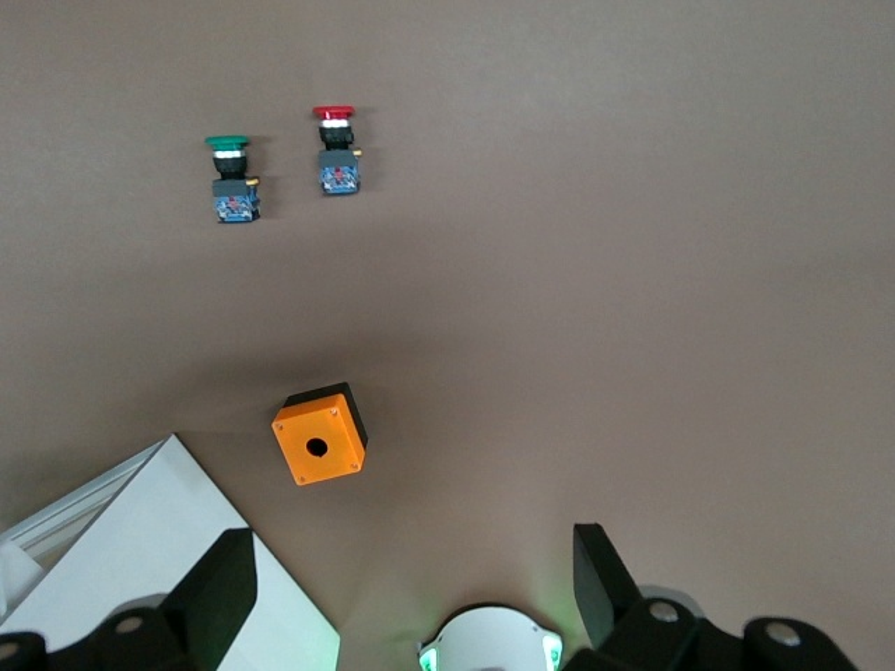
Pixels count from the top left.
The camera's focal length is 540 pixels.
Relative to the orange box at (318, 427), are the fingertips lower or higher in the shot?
lower
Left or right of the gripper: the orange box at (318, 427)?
left
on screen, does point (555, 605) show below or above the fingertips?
below
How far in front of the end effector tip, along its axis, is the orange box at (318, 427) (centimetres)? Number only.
37.9
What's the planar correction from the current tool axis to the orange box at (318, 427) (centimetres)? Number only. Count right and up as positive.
[-12.0, -7.5]
